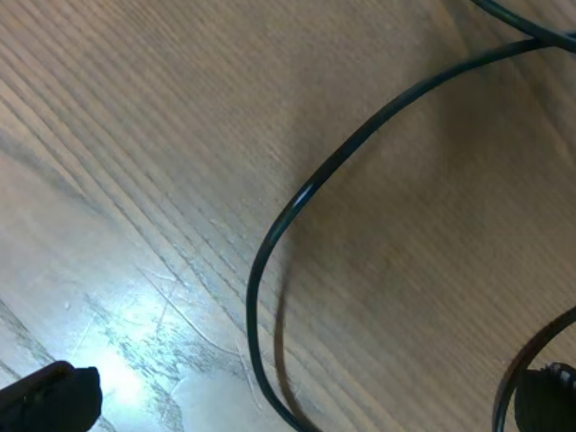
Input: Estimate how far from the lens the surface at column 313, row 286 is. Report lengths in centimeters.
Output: 23.0
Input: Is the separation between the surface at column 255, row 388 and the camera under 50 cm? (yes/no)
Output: yes
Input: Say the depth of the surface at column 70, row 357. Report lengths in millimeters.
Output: 227
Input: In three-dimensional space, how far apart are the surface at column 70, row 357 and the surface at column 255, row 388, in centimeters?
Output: 9.1
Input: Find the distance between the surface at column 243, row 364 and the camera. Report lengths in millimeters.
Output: 228
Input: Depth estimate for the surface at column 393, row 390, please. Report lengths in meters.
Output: 0.228
